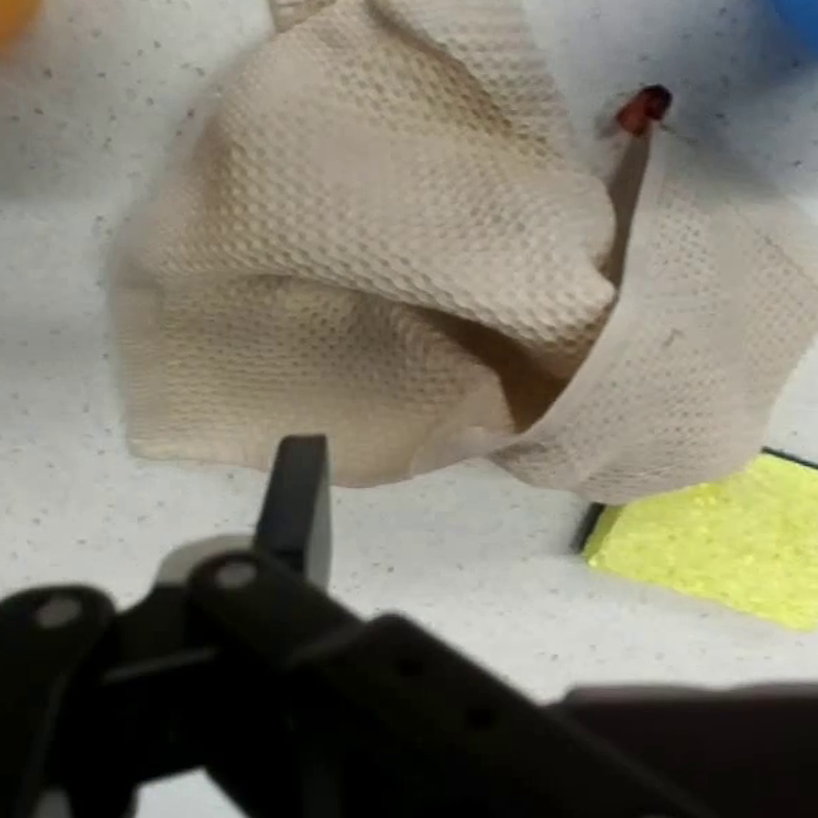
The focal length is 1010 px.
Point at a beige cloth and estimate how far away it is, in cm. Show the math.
Location: (367, 297)
Endpoints: (205, 130), (767, 411)
Span in the image = √((767 - 205)² + (411 - 130)²) = 628 px
Actual span ≈ 21.6 cm
Depth = focal length × actual span / span in the image = 1010 × 21.6 / 628 = 34.7 cm
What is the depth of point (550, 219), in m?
0.302
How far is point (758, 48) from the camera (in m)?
0.331
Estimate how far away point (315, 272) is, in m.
0.312
